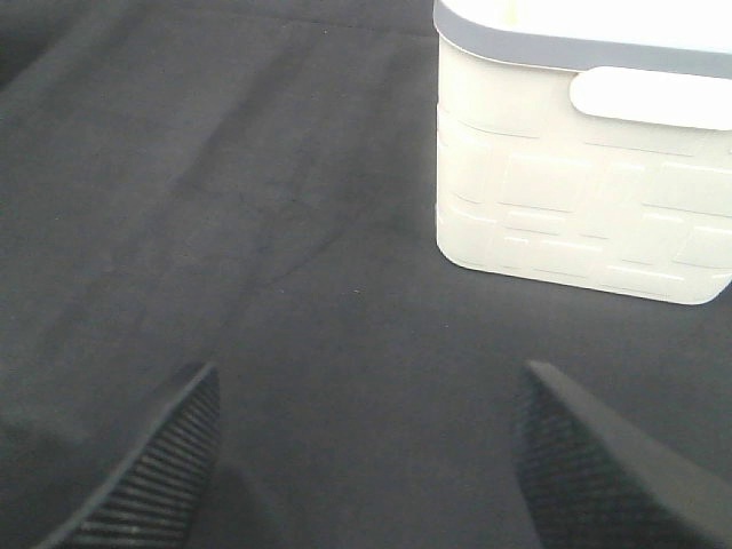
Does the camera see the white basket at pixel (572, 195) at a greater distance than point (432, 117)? No.
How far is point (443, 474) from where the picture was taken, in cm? 35.0 cm.
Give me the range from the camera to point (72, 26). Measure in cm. 69.8 cm.
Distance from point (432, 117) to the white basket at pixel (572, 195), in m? 0.251 m.
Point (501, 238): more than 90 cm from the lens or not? No.
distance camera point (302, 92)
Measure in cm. 60.9 cm.
